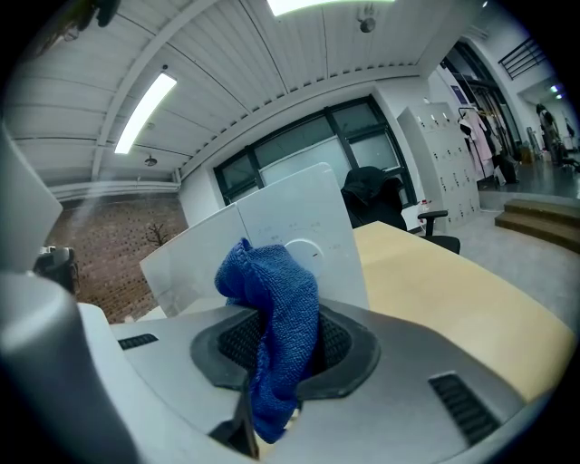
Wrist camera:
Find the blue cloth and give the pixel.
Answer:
<273, 327>
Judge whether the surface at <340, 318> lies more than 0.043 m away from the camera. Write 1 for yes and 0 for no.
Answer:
1
